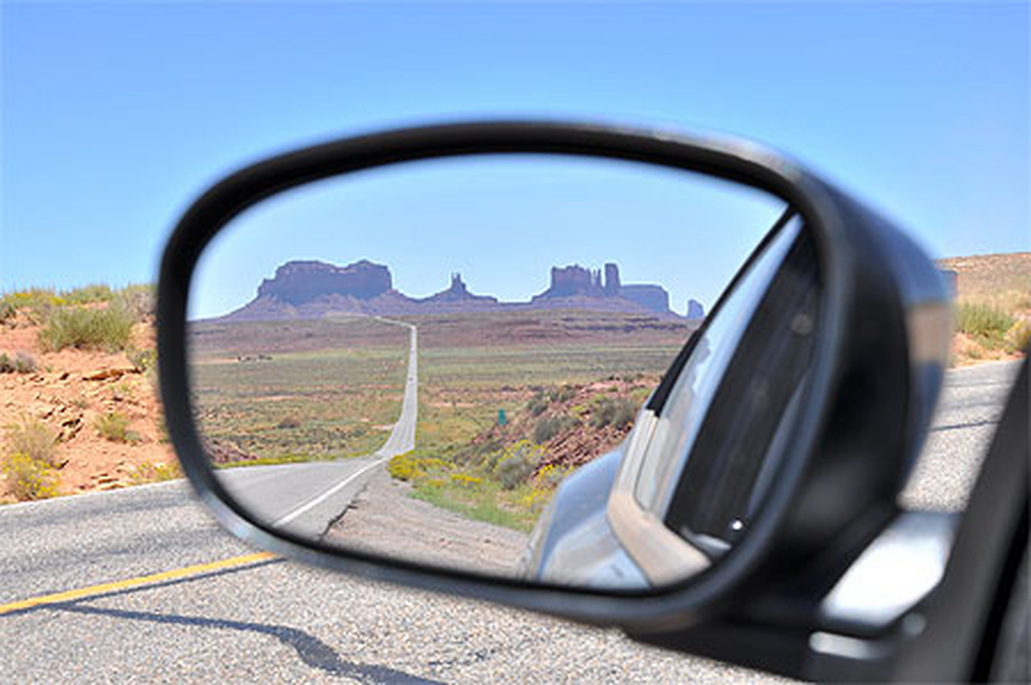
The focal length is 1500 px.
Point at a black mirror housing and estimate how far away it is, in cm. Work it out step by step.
Position in the image: (825, 431)
Endpoints: (159, 294), (929, 418)
Size in pixels = √((929 - 159)² + (418 - 294)²) = 780 px
Actual size ≈ 23.0 cm
Distance = focal length · actual size / size in pixels = 1500 · 23.0 / 780 = 44.2 cm
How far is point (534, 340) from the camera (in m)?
0.587
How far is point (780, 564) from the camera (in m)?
0.443
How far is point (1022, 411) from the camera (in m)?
0.429
